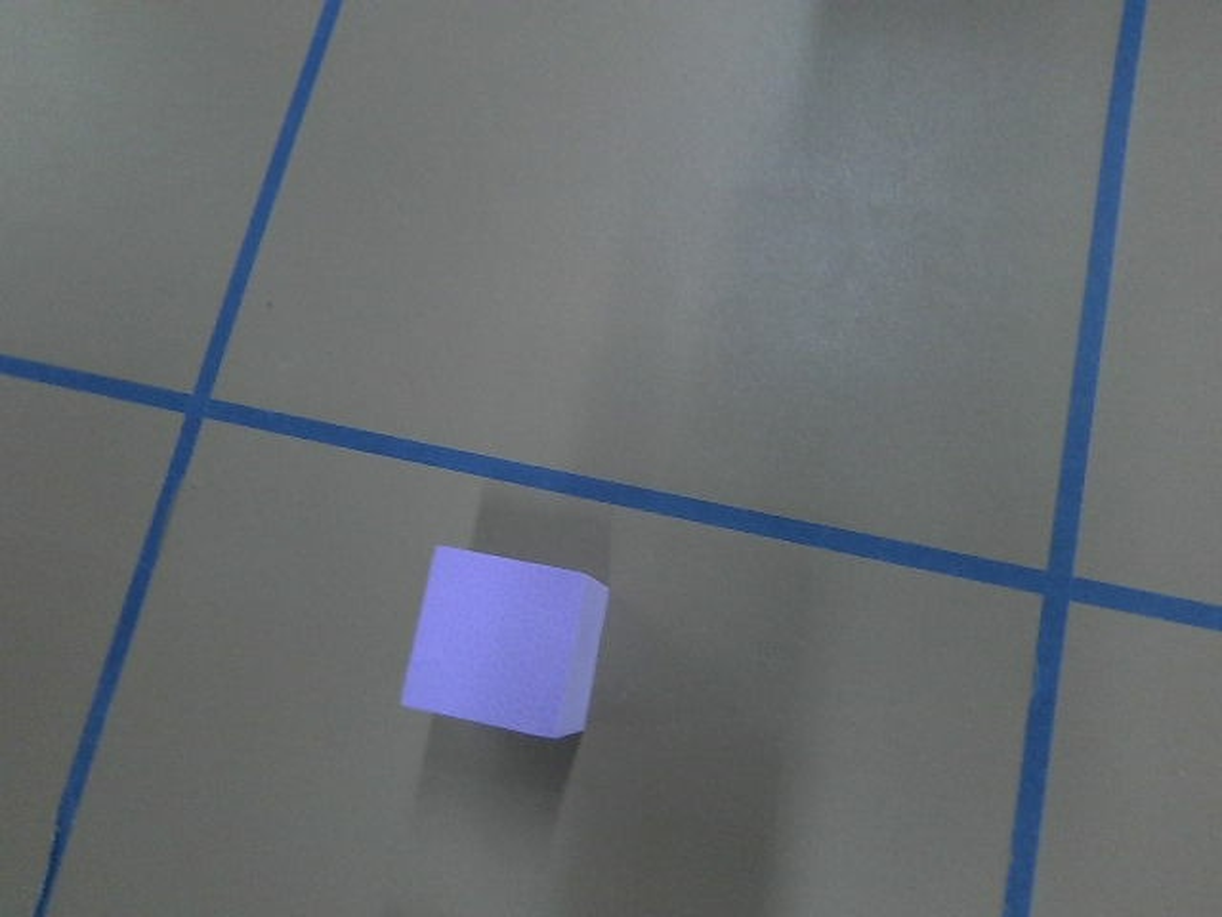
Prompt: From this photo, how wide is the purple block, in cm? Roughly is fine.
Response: roughly 7 cm

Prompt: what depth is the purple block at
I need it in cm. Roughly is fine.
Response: roughly 33 cm

